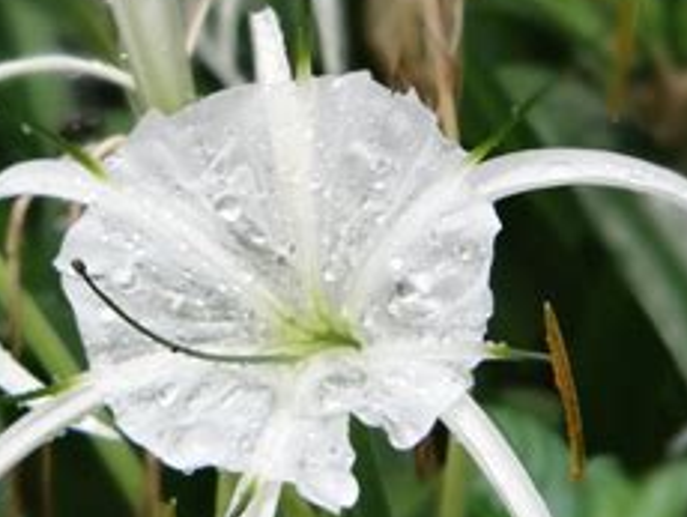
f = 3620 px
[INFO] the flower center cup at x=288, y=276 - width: 0.070 meters
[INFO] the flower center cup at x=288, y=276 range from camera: 0.591 meters
